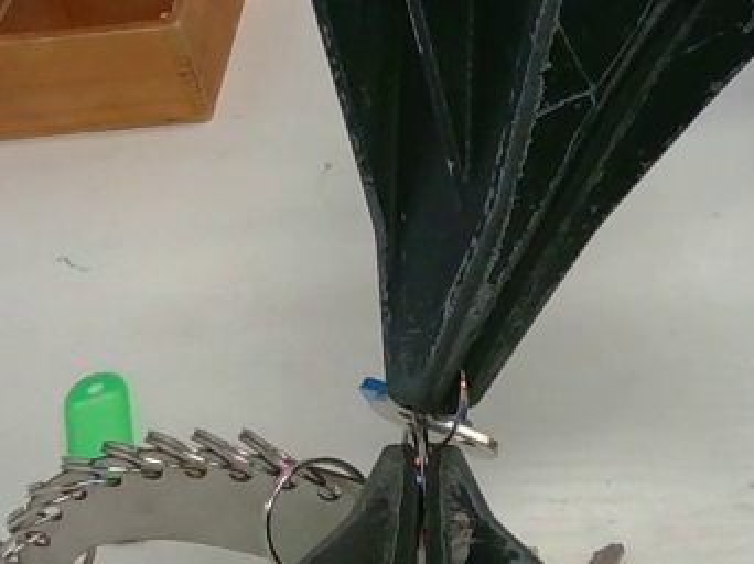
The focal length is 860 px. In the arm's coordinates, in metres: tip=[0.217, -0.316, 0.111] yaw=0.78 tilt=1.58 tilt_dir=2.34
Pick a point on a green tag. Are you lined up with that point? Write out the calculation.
Green tag: at (98, 402)
Going straight down, the gripper lands at: (423, 461)
Gap right in the picture ≈ -0.126 m
Gap up in the picture ≈ 0.095 m
Picture right, in the arm's axes = (cos(yaw), sin(yaw)) = (cos(0.78), sin(0.78)) = (0.711, 0.703)
Picture up, in the arm's axes = (-sin(yaw), cos(yaw)) = (-0.703, 0.711)
Move = gap right × picture right + gap up × picture up = -0.126 × (0.711, 0.703) + 0.095 × (-0.703, 0.711) = (-0.156, -0.021) m
New position = tip + move = (0.217, -0.316) + (-0.156, -0.021) = (0.061, -0.337) m
Length of the move = √((-0.156)² + (-0.021)²) = 0.157 m
Lined up (within 0.02 m)? 0.157 ≥ 0.02, so no
